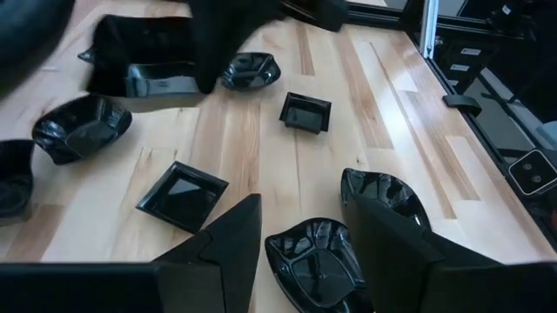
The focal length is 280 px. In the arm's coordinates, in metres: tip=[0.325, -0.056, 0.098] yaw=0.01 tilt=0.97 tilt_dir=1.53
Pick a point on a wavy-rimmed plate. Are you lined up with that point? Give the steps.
Wavy-rimmed plate: at (315, 262)
Spot straight below the gripper: (281, 284)
Gap right in the image: about 0.029 m
Gap up in the image: about 0.020 m
Image right, in the arm's axes = (cos(yaw), sin(yaw)) = (cos(0.01), sin(0.01)) = (1.000, 0.010)
Image up, in the arm's axes = (-sin(yaw), cos(yaw)) = (-0.010, 1.000)
Move = gap right * image right + gap up * image up = 0.029 * (1.000, 0.010) + 0.020 * (-0.010, 1.000) = (0.029, 0.020) m
New position = tip + move = (0.325, -0.056) + (0.029, 0.020) = (0.354, -0.036) m
Length of the move = sqrt(0.029^2 + 0.020^2) = 0.035 m
Lined up (within 0.02 m)? 0.035 >= 0.02, so no
